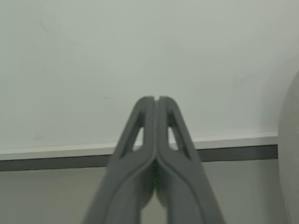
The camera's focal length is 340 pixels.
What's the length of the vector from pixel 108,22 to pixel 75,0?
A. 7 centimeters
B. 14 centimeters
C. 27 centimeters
A.
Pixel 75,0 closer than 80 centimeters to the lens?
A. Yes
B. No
A.
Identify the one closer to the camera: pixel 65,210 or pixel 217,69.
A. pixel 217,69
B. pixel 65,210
A.
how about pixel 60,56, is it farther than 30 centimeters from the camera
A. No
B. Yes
B.
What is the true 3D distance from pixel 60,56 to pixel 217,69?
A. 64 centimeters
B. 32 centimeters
B.
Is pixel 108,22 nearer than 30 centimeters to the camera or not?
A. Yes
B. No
B.
